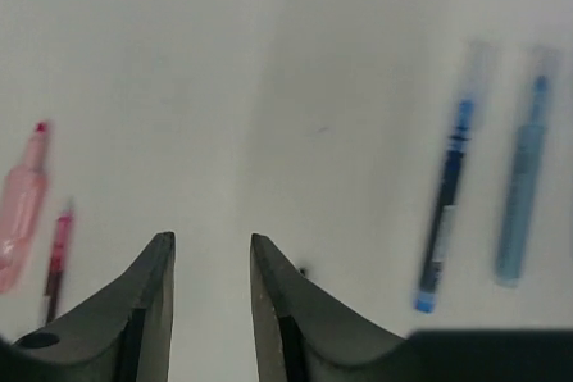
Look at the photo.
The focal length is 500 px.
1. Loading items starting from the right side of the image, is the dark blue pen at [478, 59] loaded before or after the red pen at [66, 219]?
Before.
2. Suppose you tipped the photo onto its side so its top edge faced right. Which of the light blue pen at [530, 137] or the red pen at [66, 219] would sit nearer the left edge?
The red pen.
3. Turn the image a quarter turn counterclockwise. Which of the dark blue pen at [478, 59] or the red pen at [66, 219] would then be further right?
The red pen.
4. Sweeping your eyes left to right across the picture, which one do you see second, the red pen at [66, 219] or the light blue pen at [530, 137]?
The light blue pen.
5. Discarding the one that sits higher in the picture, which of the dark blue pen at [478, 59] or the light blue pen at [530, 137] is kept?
The light blue pen.
